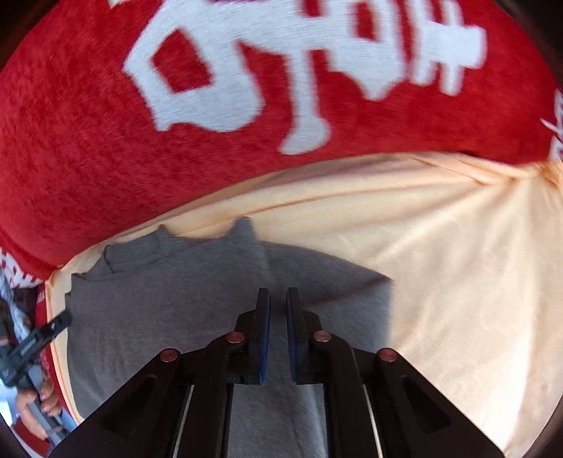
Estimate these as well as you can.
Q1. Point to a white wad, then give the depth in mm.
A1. There isn't a white wad in this view.

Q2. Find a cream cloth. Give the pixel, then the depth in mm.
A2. x=457, y=264, 135 mm

